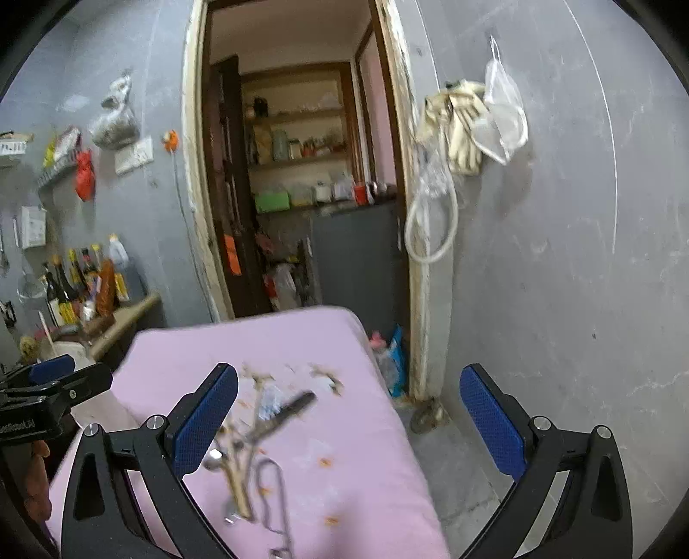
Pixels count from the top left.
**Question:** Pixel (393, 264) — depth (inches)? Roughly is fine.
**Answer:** 51

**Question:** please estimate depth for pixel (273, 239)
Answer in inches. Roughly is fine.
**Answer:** 78

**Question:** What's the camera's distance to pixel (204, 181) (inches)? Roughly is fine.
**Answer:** 28

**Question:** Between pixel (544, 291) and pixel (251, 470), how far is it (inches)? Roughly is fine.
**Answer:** 24

